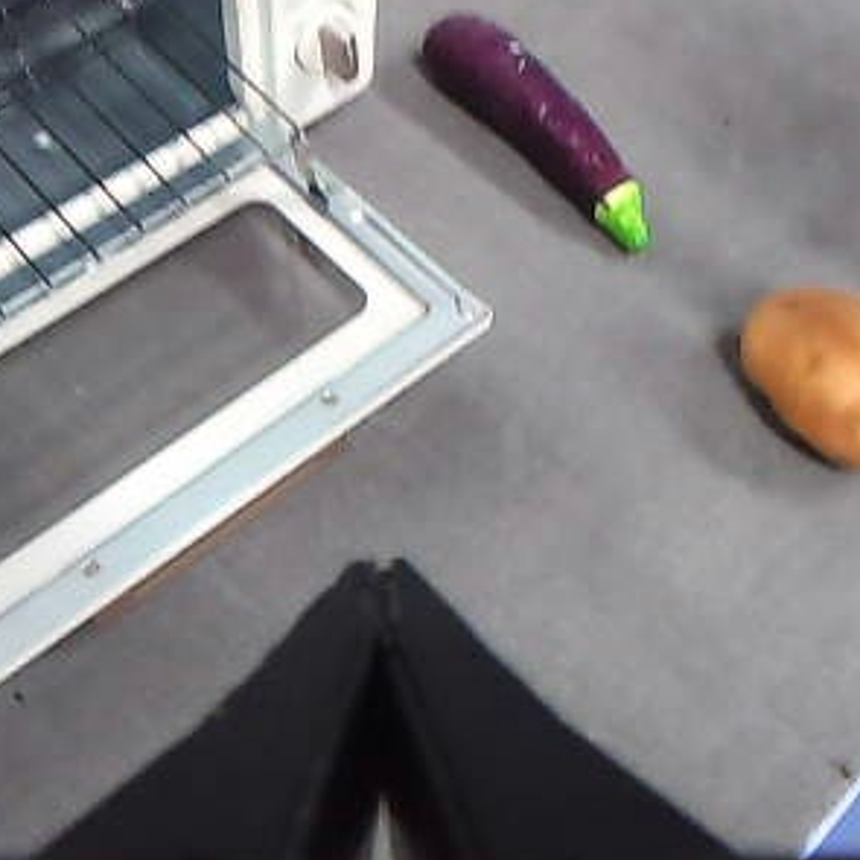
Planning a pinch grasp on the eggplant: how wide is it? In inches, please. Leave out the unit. 1.5
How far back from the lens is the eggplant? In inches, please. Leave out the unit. 27.0
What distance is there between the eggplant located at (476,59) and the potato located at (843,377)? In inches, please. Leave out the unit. 9.8
